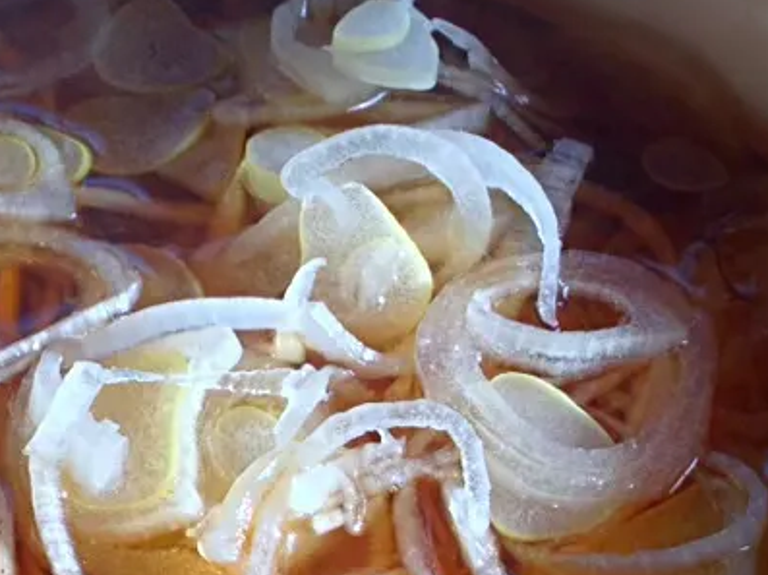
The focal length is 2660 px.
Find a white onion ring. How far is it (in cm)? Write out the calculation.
Location: (519, 446)
Edge pixels: (426, 314), (701, 453)
Apparent size = √((701 − 426)² + (453 − 314)²) = 308 px
Real size ≈ 2.4 cm
Distance from the camera = focal length × real size ÷ apparent size = 2660 × 2.4 ÷ 308 = 20.7 cm
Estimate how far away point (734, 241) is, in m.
0.222
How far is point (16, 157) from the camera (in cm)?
22.8
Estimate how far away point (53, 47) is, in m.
0.238
